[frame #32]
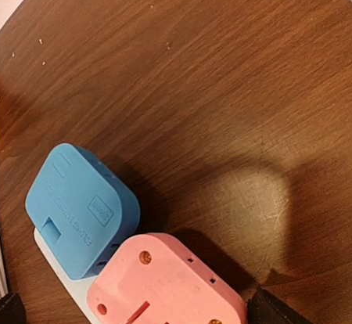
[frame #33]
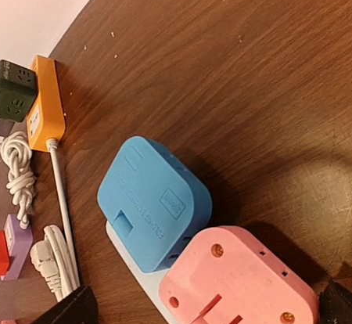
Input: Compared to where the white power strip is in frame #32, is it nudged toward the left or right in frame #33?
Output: right
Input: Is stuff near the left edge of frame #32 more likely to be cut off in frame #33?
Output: no
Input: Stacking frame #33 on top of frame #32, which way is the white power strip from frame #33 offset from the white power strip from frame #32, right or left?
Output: right
